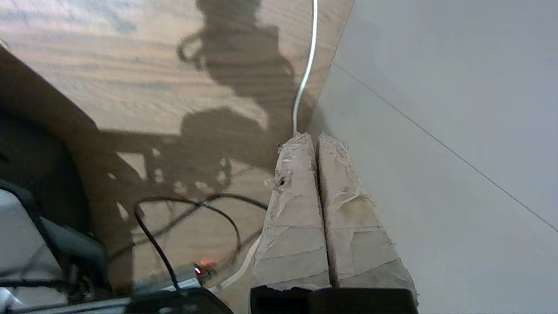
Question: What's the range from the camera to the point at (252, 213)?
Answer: roughly 776 millimeters

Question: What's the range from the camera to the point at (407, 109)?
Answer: roughly 439 millimeters

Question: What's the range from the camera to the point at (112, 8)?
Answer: roughly 449 millimeters

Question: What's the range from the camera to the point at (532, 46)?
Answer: roughly 296 millimeters

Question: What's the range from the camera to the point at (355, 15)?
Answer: roughly 554 millimeters

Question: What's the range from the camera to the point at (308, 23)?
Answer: roughly 556 millimeters

